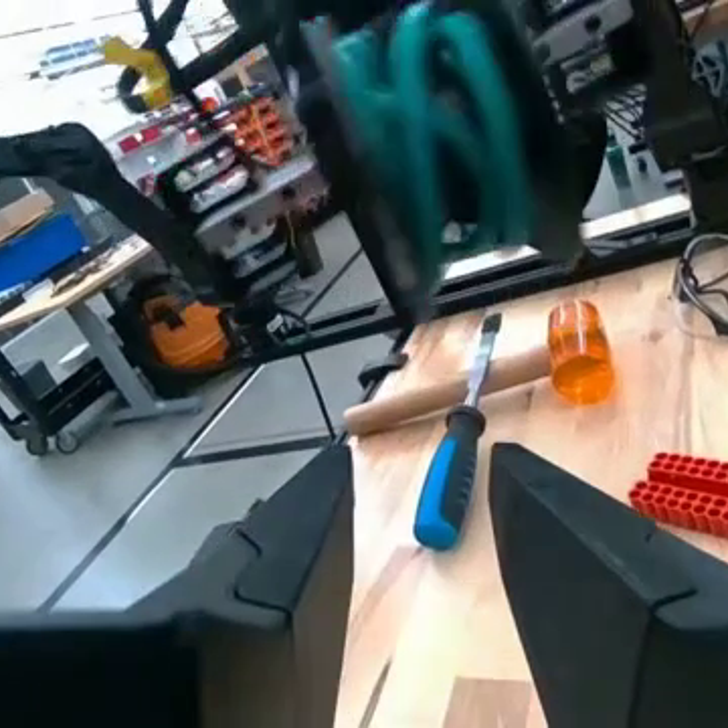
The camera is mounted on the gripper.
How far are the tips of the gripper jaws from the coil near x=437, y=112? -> Around 8 cm, I'd say.
